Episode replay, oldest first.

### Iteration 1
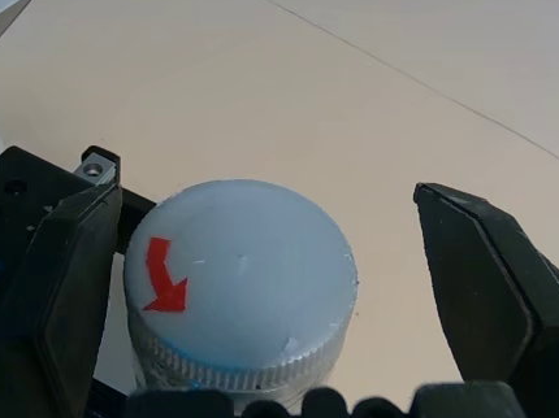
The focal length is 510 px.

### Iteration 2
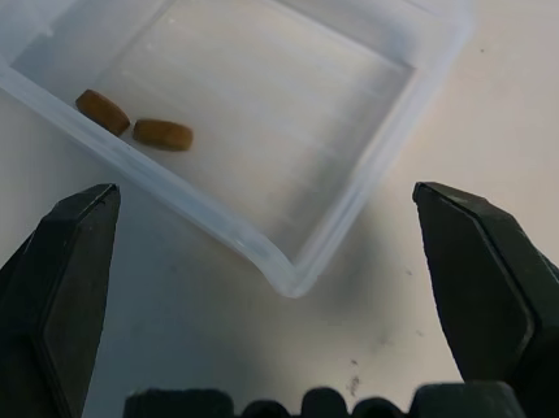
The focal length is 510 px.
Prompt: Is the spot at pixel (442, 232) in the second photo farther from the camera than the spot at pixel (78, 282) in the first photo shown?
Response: yes

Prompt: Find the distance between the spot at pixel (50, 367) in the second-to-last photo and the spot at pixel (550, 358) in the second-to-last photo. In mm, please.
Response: 79 mm

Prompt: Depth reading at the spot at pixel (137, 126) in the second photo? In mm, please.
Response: 181 mm

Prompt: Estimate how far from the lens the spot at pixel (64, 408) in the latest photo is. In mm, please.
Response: 91 mm

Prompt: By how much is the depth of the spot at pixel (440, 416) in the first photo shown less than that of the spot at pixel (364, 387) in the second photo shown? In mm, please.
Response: 98 mm

